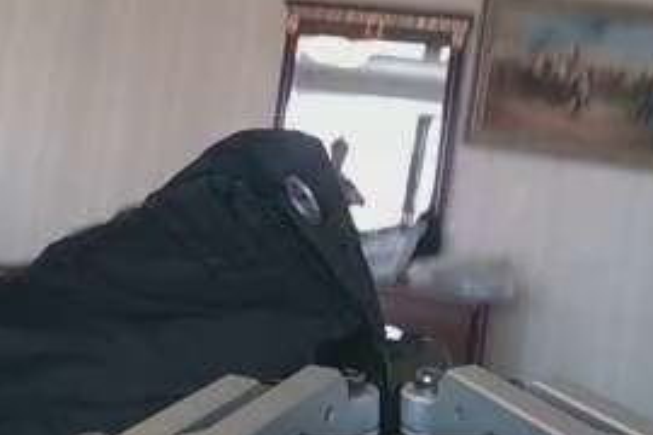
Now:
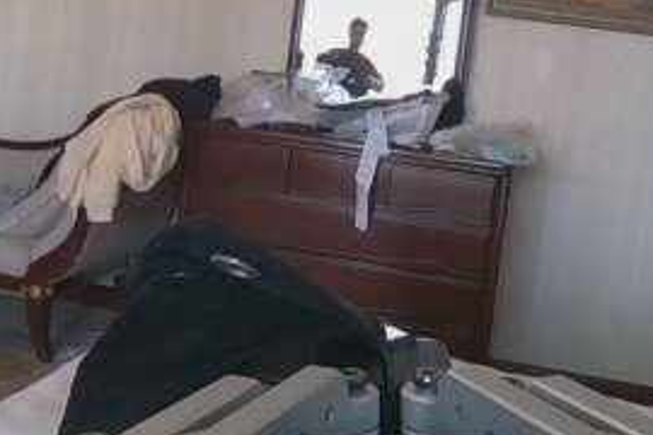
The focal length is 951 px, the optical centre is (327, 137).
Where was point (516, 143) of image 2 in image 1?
[493, 277]
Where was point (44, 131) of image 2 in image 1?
[18, 252]
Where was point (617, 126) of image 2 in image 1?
[595, 259]
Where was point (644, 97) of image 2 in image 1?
[621, 230]
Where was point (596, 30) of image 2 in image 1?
[572, 162]
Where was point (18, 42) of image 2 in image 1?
out of view
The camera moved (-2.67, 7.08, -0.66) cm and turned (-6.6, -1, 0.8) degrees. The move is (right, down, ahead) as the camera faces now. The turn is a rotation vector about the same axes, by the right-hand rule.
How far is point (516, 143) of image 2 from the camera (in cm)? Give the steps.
In image 1: (493, 277)
Lens distortion: small
Without the rotation = (493, 277) rotated by (6.6, 1, -0.8) degrees = (510, 164)
Parallax in y = 164 - 143 = 21 px
Pixels from centre = 164 - 137 = 27 px
Depth = (focal length × move down - pixels from centre × move ahead) / parallax = (951 × 7.08 - 27 × (-0.66)) / 21 = (6733.08 - (-17.82)) / 21 = 6750.9 / 21 = 321.5 cm
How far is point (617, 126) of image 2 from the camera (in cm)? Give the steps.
In image 1: (595, 259)
Lens distortion: small
Without the rotation = (595, 259) rotated by (6.6, 1, -0.8) degrees = (612, 145)
Parallax in y = 145 - 126 = 19 px
Pixels from centre = 145 - 137 = 8 px
Depth = (focal length × move down - pixels from centre × move ahead) / parallax = (951 × 7.08 - 8 × (-0.66)) / 19 = (6733.08 - (-5.28)) / 19 = 6738.36 / 19 = 354.7 cm
